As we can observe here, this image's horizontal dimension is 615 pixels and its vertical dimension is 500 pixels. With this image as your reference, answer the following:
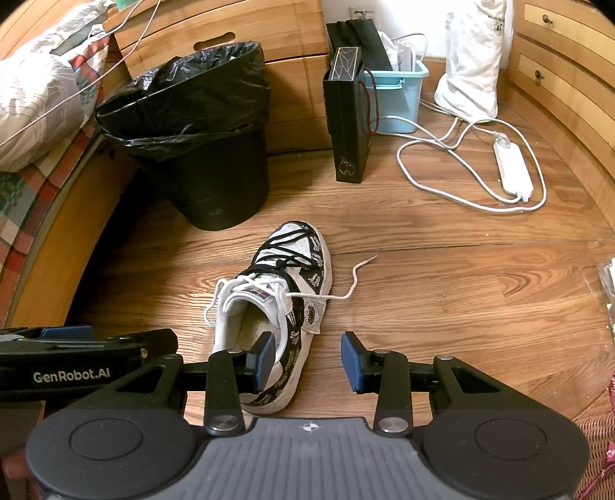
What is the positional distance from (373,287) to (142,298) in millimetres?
405

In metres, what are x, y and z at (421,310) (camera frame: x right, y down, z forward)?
(0.161, 0.055, 0.377)

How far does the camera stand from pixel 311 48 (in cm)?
42.6

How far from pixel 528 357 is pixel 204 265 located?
0.55m

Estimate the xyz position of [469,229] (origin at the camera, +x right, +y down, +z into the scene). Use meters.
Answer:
(0.289, -0.076, 0.447)

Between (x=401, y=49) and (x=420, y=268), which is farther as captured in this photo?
(x=401, y=49)

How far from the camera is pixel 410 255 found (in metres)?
0.43

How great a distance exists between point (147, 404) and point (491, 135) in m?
0.90

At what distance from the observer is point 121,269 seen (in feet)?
1.67

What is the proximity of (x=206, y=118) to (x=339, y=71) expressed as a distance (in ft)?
0.82

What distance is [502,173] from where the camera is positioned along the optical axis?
0.50 m

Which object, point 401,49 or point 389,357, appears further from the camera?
point 401,49

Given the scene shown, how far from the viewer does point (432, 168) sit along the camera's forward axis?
55.0cm

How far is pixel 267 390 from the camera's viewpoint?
0.903 ft

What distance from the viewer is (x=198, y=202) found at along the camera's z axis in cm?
44.7

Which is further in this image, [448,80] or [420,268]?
[448,80]

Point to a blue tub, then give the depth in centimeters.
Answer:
(400, 96), 54.5 centimeters

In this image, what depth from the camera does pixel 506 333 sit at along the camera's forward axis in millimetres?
332

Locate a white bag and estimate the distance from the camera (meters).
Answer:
(473, 62), 0.510 meters
